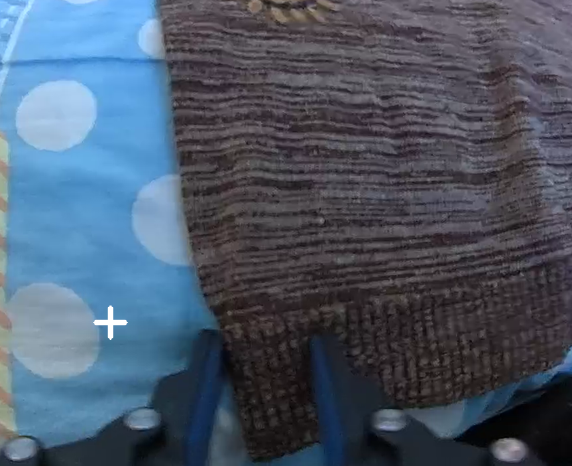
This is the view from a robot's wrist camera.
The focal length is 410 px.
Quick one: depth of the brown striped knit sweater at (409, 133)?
141 millimeters

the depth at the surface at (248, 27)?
143 millimeters

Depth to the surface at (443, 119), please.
147 millimeters

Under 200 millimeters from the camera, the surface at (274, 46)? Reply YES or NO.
YES

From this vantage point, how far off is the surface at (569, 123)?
165 millimeters

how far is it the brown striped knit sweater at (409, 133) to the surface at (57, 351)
137 millimeters

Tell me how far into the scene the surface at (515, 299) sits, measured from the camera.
133 millimeters

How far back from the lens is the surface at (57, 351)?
98 millimeters

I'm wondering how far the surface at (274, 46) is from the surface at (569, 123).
152 millimeters

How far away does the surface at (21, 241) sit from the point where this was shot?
104 millimeters

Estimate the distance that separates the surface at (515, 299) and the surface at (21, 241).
170 millimeters

